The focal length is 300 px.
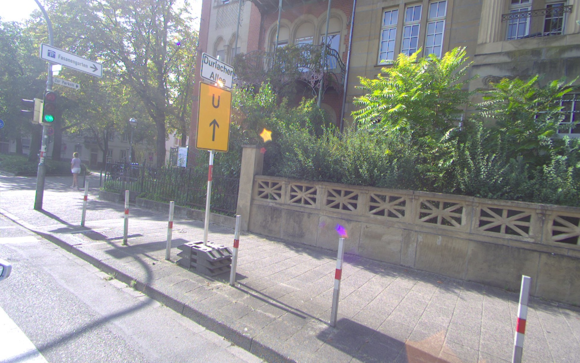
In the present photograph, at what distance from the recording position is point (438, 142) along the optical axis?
6.13 m

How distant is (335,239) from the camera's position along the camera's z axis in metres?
6.20

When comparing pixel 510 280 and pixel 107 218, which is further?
pixel 107 218

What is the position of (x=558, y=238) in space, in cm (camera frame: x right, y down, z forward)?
(402, 70, 449)

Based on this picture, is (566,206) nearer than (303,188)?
Yes

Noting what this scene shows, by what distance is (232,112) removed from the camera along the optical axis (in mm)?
4687

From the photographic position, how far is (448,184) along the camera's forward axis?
5702mm

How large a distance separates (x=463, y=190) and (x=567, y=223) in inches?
56.0

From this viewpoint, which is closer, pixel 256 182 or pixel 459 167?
pixel 459 167

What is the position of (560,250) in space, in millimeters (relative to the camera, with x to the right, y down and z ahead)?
(4001, 867, 4432)

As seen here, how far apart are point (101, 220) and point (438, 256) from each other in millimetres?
7577

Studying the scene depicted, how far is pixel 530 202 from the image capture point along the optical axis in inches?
192

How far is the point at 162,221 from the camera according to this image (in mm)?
7790

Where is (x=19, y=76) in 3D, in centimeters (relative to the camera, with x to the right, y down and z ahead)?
(-1970, -790, 2158)

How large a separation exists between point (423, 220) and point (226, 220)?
15.4 feet

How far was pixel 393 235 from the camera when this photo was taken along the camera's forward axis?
5.62m

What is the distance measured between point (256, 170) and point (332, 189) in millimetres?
2076

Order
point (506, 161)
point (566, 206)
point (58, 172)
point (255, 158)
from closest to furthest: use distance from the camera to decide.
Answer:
1. point (566, 206)
2. point (506, 161)
3. point (255, 158)
4. point (58, 172)

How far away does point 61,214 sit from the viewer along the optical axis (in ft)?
25.5

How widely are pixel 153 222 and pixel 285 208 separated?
11.1ft

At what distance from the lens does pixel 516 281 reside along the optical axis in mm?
4670

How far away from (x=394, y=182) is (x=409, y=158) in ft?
2.50

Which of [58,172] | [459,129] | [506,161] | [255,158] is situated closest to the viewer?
[506,161]
